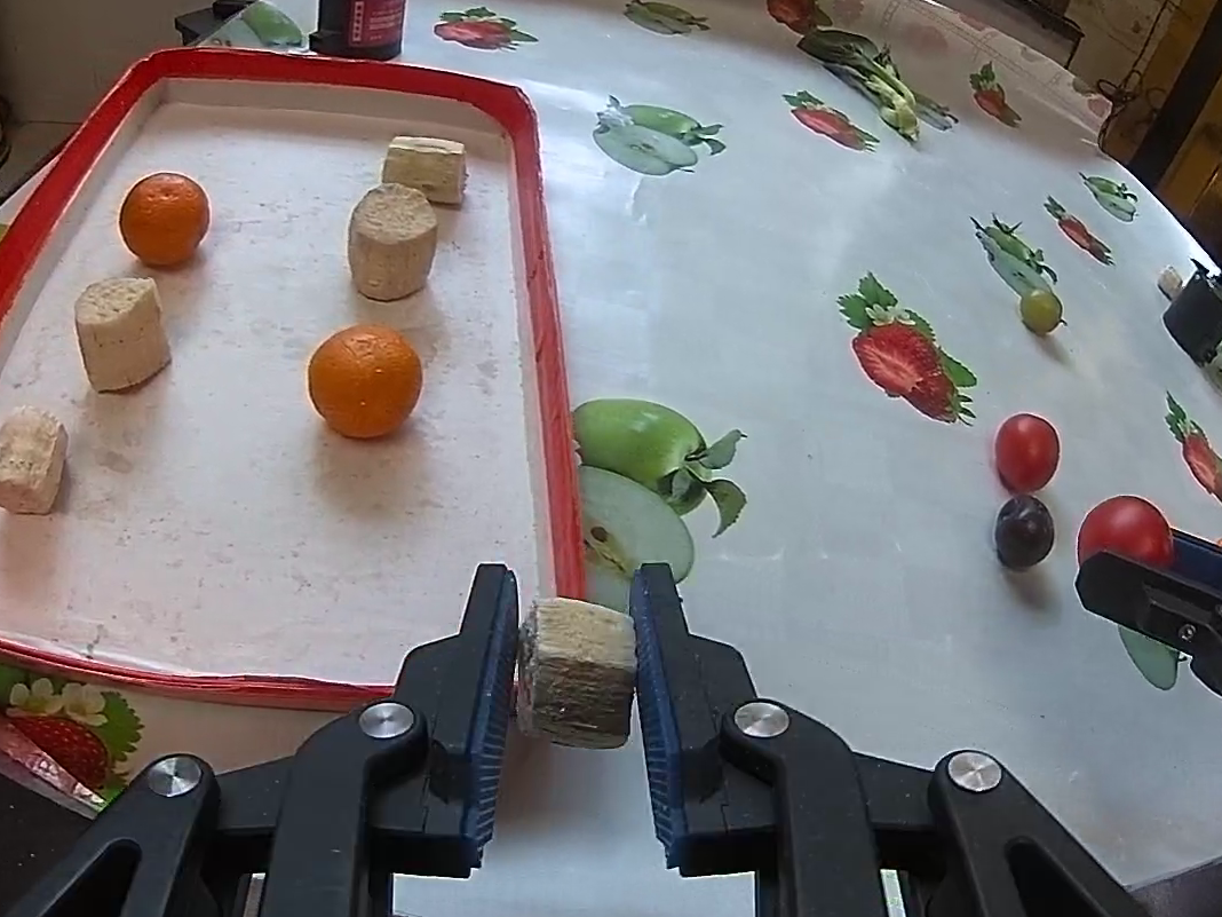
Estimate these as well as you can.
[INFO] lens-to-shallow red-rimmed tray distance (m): 0.179
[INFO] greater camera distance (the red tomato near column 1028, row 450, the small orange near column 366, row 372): red tomato
